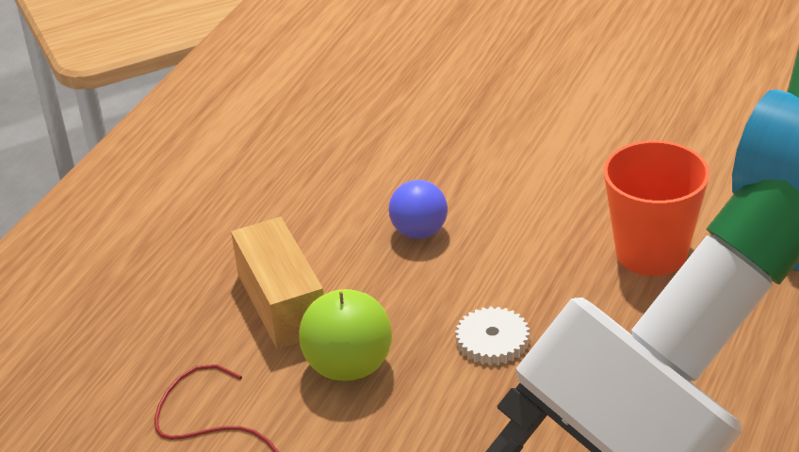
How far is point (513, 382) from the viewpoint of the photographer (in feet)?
3.74

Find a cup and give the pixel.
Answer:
(654, 224)

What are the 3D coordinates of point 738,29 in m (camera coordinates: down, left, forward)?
(-0.196, -0.338, 1.510)

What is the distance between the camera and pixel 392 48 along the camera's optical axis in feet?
4.99

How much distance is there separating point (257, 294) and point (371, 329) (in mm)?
122

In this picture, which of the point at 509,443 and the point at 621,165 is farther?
the point at 621,165

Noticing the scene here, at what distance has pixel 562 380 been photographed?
2.926 ft

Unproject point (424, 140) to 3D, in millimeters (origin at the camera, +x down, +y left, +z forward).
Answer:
(-79, -23, 1393)

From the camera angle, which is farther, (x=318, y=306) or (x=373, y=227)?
(x=373, y=227)

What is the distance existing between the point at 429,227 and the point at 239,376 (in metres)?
0.21

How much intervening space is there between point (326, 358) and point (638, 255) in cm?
27.4

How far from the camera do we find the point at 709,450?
861 mm

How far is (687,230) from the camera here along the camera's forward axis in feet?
3.93

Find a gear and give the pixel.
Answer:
[497, 345]

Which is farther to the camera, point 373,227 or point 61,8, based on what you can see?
point 61,8

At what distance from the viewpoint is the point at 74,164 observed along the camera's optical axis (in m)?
2.58

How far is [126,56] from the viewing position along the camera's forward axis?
1962 mm

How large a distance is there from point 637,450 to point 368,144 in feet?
1.92

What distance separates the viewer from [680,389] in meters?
0.87
